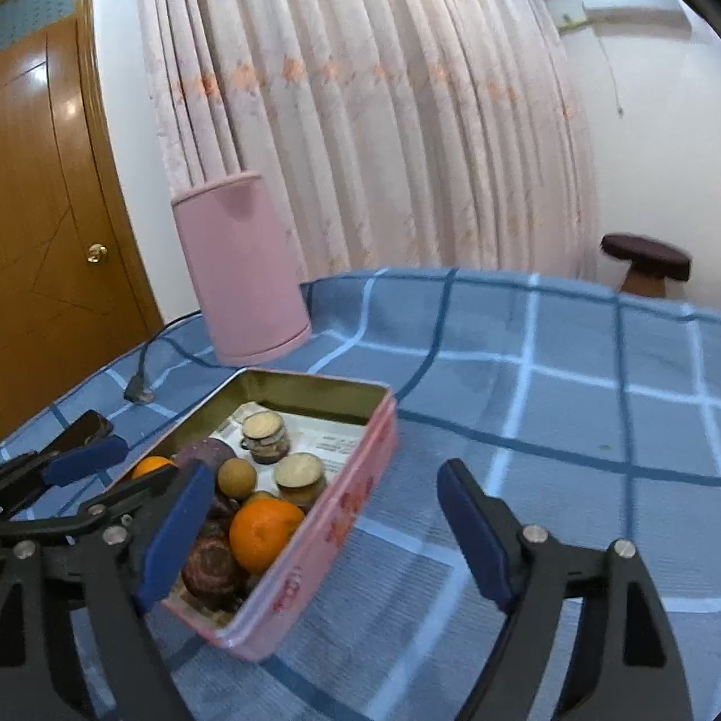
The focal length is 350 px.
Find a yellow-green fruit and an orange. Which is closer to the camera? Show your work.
Yellow-green fruit: at (237, 477), depth: about 20.7 cm
Orange: at (265, 525), depth: about 16.7 cm
Comparison: 16.7 < 20.7
Closer to the camera: orange
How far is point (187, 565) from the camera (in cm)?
16.3
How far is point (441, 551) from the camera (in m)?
0.172
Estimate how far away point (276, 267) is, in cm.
39.9
